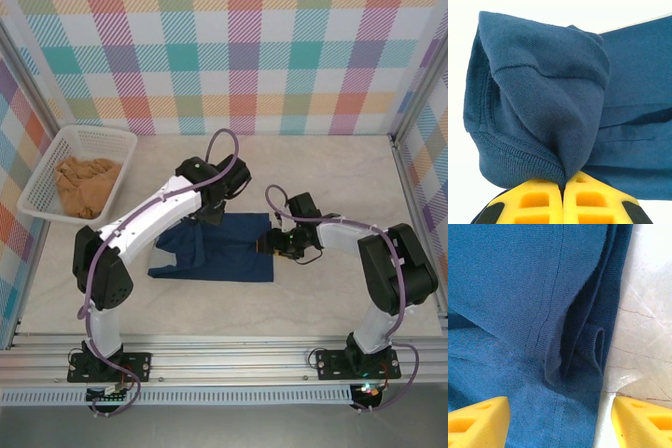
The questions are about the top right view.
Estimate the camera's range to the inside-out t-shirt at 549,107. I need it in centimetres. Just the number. 8.2
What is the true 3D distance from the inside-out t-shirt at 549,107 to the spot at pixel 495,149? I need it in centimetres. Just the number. 3.4
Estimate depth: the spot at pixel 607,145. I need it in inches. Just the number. 9.5
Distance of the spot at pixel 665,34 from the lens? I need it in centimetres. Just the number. 20.9
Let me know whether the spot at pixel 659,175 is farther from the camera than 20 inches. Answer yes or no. no
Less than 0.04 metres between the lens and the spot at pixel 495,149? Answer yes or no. no
